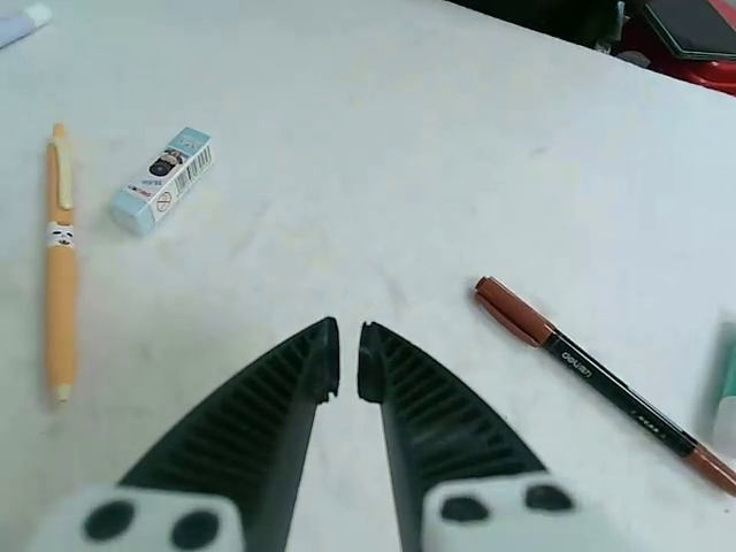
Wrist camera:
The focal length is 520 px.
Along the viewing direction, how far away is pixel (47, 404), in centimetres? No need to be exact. 20 centimetres
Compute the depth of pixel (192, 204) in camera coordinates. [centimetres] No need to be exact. 26 centimetres
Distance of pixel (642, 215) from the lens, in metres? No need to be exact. 0.31 metres
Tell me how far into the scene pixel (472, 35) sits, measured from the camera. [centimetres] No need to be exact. 38 centimetres
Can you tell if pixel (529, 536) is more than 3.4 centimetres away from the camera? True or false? True
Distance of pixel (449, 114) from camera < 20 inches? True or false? True
